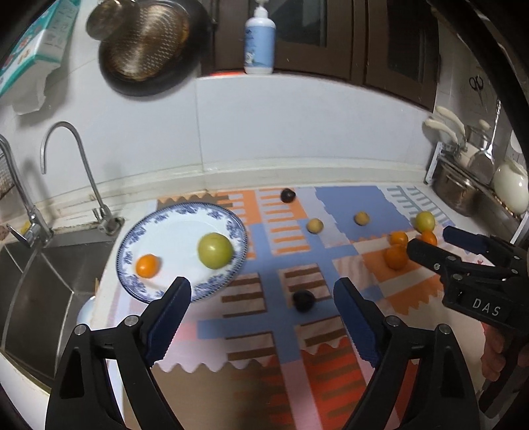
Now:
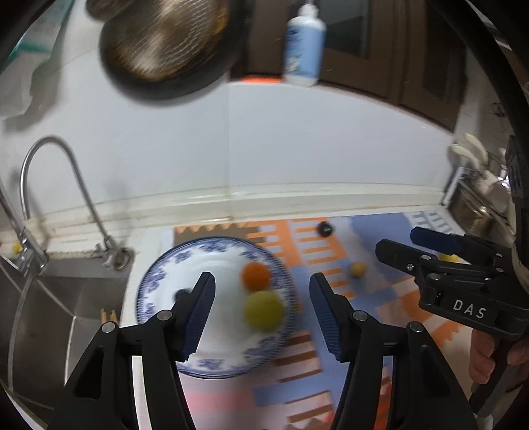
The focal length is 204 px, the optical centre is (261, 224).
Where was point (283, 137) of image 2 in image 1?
[245, 118]
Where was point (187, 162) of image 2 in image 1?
[169, 143]
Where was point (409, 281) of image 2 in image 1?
[374, 242]
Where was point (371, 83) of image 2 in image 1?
[331, 67]
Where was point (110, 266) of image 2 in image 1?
[103, 228]
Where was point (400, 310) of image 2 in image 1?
[360, 266]
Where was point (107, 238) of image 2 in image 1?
[103, 206]
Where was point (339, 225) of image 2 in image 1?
[303, 192]
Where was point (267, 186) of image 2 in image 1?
[236, 161]
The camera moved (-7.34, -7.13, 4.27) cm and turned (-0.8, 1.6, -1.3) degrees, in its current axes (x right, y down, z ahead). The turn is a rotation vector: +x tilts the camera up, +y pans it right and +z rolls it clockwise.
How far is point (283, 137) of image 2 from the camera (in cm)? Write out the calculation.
Same point in image 1: (245, 118)
Lens distortion: too large to triangulate
Depth by eye ≈ 31.6 cm
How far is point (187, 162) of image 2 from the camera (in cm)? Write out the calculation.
Same point in image 1: (169, 143)
Lens distortion: too large to triangulate
Depth by eye ≈ 31.2 cm
